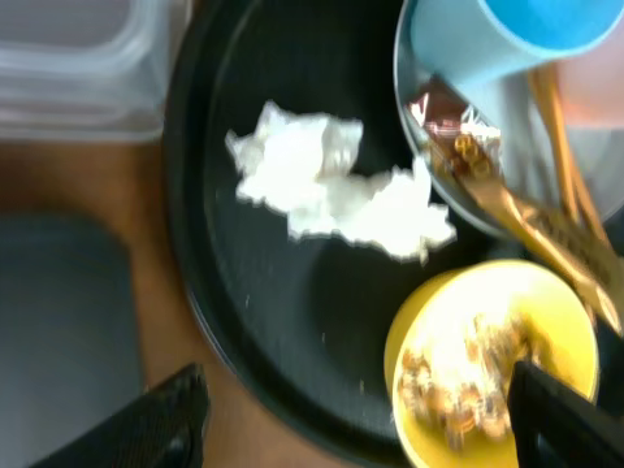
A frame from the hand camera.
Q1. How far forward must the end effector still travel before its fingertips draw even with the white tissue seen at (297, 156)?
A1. 11.5 centimeters

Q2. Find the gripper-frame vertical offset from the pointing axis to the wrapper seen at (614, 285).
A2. 4.9 centimeters down

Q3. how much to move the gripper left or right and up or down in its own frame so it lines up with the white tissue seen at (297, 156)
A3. 2.9 centimeters left / 2.0 centimeters up

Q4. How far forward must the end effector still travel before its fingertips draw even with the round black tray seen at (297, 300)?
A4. 12.0 centimeters

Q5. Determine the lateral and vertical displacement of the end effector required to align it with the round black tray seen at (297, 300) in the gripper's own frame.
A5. 3.5 centimeters left / 6.2 centimeters down

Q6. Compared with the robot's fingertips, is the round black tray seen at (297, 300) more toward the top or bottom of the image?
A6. top

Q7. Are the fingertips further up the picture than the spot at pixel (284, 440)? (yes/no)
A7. yes

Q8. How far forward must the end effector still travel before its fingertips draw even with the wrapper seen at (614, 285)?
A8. 11.6 centimeters

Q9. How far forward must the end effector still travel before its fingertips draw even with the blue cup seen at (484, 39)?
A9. 12.4 centimeters

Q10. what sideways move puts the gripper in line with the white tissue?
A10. 2.9 centimeters left

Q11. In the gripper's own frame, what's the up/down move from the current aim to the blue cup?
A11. 6.8 centimeters up

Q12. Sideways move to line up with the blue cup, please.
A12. 5.2 centimeters right

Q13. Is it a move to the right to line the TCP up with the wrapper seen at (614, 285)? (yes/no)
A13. yes

